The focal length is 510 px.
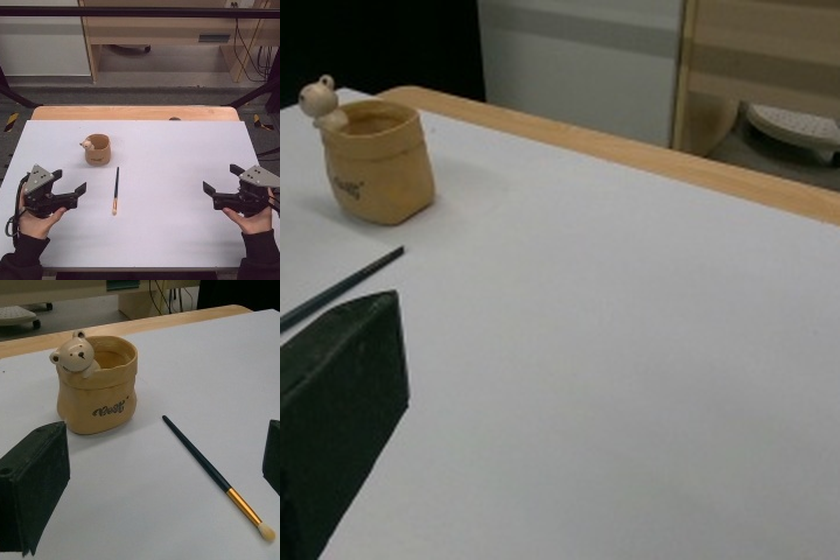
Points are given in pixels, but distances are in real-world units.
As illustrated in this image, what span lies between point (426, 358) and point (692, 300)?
169 mm

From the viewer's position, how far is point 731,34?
1317 millimetres

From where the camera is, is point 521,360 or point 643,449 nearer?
point 643,449

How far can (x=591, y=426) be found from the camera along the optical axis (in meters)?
0.257

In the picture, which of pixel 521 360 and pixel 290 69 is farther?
pixel 290 69

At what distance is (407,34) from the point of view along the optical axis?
3.677ft

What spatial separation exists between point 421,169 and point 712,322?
0.252 metres

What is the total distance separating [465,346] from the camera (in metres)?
0.305

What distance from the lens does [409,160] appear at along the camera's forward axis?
392mm

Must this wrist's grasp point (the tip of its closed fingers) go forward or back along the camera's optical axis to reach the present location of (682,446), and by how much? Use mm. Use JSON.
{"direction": "forward", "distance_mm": 133}

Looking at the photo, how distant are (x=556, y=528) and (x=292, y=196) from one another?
0.377 metres

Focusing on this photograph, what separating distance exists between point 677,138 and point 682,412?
4.684ft

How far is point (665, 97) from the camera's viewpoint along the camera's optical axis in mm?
1494

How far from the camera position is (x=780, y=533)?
0.689 feet

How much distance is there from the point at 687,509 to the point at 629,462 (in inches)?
1.32

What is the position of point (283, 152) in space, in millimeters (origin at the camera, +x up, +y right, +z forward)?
(129, -280, 527)

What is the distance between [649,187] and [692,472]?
0.271 metres

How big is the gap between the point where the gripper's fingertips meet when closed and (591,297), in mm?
222

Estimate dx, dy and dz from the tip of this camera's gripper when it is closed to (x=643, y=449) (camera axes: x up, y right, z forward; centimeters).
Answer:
(-7.6, 2.6, 13.3)

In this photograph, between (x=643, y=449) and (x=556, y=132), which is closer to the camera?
(x=643, y=449)

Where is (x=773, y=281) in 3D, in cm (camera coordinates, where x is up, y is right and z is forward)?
(-0.1, 14.6, 33.9)

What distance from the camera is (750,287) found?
334 mm

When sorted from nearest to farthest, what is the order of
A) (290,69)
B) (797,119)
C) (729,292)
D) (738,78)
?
(729,292) → (290,69) → (738,78) → (797,119)

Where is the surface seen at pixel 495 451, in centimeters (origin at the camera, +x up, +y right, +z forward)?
(-8.3, -3.1, 24.8)

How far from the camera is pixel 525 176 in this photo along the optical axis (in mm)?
470

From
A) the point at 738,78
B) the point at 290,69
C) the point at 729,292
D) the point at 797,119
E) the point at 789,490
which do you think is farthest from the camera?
the point at 797,119

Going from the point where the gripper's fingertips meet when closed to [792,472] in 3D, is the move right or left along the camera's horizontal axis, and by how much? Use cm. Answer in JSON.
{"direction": "right", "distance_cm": 9.4}
